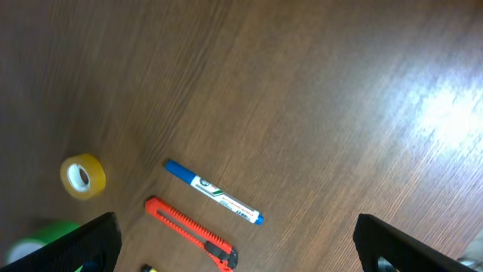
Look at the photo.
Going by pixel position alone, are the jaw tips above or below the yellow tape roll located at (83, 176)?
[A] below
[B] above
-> A
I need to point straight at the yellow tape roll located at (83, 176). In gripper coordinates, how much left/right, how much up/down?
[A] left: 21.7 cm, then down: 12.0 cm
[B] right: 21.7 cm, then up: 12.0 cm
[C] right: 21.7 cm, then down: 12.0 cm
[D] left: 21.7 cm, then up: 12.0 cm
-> A
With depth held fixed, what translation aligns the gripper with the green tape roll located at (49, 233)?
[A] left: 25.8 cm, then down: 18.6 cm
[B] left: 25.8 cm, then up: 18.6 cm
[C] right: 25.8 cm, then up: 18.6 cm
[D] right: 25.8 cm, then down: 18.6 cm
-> A
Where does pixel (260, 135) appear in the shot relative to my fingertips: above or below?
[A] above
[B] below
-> A
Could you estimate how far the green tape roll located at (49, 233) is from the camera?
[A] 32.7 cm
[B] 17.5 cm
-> A
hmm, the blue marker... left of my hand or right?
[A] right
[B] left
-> B
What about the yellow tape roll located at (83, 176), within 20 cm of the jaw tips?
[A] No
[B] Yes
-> A
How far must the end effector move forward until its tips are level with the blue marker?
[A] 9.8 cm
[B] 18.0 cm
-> B
